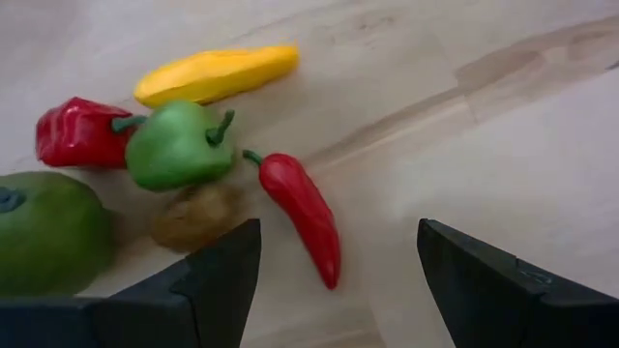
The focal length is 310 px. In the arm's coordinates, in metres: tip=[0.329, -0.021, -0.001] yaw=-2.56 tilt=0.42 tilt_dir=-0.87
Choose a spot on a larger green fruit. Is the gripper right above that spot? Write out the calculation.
Larger green fruit: pixel (54, 217)
Going straight down, the gripper lands at: (340, 229)
Offset right in the picture ≈ -0.087 m
Offset up in the picture ≈ 0.006 m
Picture right, in the arm's axes = (cos(yaw), sin(yaw)) = (cos(-2.56), sin(-2.56)) = (-0.836, -0.549)
Picture up, in the arm's axes = (-sin(yaw), cos(yaw)) = (0.549, -0.836)
Move = offset right · picture right + offset up · picture up = -0.087 · (-0.836, -0.549) + 0.006 · (0.549, -0.836) = (0.076, 0.043) m
New position = tip + move = (0.329, -0.021) + (0.076, 0.043) = (0.405, 0.022) m
Distance to move = √(0.076² + 0.043²) = 0.087 m
Lined up (within 0.02 m)? 0.087 ≥ 0.02, so no
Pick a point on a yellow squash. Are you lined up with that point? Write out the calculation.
Yellow squash: pixel (200, 78)
Going straight down, the gripper lands at: (340, 229)
Offset right in the picture ≈ -0.051 m
Offset up in the picture ≈ 0.054 m
Picture right, in the arm's axes = (cos(yaw), sin(yaw)) = (cos(-2.56), sin(-2.56)) = (-0.836, -0.549)
Picture up, in the arm's axes = (-sin(yaw), cos(yaw)) = (0.549, -0.836)
Move = offset right · picture right + offset up · picture up = -0.051 · (-0.836, -0.549) + 0.054 · (0.549, -0.836) = (0.072, -0.017) m
New position = tip + move = (0.329, -0.021) + (0.072, -0.017) = (0.401, -0.038) m
Distance to move = √(0.072² + (-0.017)²) = 0.074 m
Lined up (within 0.02 m)? 0.074 ≥ 0.02, so no
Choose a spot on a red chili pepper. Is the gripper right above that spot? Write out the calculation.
Red chili pepper: pixel (288, 187)
Going straight down, the gripper lands at: (340, 229)
Offset right in the picture ≈ -0.019 m
Offset up in the picture ≈ 0.015 m
Picture right, in the arm's axes = (cos(yaw), sin(yaw)) = (cos(-2.56), sin(-2.56)) = (-0.836, -0.549)
Picture up, in the arm's axes = (-sin(yaw), cos(yaw)) = (0.549, -0.836)
Move = offset right · picture right + offset up · picture up = -0.019 · (-0.836, -0.549) + 0.015 · (0.549, -0.836) = (0.024, -0.002) m
New position = tip + move = (0.329, -0.021) + (0.024, -0.002) = (0.353, -0.023) m
Distance to move = √(0.024² + (-0.002)²) = 0.024 m
Lined up (within 0.02 m)? 0.024 ≥ 0.02, so no
